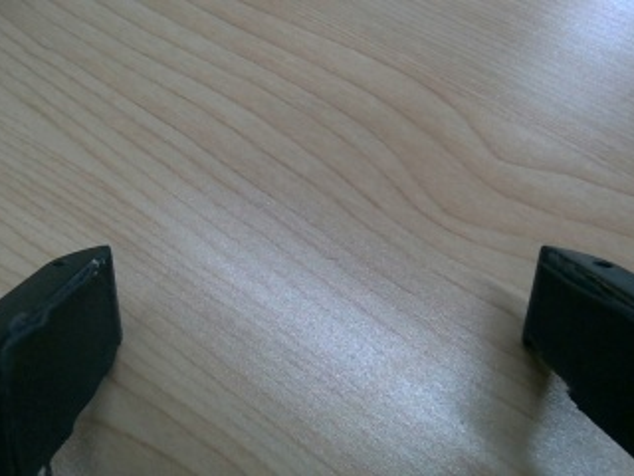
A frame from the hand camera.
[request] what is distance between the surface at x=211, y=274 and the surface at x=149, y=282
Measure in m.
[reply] around 0.015 m
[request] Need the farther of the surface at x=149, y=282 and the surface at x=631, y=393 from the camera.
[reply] the surface at x=149, y=282
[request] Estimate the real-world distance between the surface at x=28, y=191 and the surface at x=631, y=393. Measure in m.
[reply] around 0.135 m
